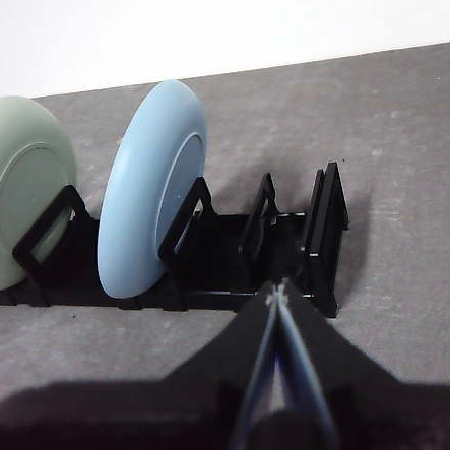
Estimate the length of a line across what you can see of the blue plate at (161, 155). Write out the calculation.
Physical size ≈ 17.9 cm
Edge pixels: (107, 293), (189, 89)
Apparent size = √((189 - 107)² + (293 - 89)²) = 220 px
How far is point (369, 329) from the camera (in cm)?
37.1
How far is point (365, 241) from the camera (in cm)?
44.4
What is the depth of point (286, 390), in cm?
11.0
